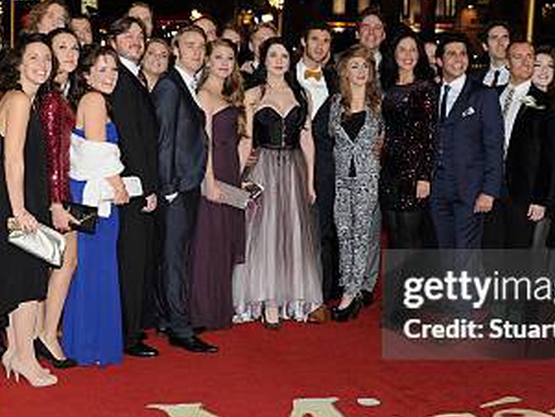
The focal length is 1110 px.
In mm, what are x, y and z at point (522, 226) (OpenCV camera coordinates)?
(1706, 121, 7707)

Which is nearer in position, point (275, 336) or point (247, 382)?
point (247, 382)

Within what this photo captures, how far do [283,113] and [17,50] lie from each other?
2272mm

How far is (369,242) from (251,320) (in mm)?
1061

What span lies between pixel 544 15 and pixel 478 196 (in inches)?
1588

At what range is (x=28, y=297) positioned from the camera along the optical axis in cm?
616

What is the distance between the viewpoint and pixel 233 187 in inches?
303

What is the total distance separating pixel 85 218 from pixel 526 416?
270cm

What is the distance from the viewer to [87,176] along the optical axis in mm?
6492

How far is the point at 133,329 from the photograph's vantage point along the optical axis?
23.0ft

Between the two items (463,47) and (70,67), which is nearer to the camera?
(70,67)

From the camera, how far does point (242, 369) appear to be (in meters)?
6.71

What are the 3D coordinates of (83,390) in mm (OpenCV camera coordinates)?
(-1076, 1009, 6181)

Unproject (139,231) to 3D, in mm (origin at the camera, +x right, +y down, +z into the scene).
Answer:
(-874, 145, 7007)

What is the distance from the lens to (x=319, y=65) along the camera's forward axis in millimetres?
8470

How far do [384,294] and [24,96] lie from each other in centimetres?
355

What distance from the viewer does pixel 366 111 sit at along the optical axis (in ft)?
26.4

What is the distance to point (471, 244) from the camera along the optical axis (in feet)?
25.9

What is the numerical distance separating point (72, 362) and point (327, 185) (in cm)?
261

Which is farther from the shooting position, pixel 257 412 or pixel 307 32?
pixel 307 32

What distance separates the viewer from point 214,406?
586 centimetres
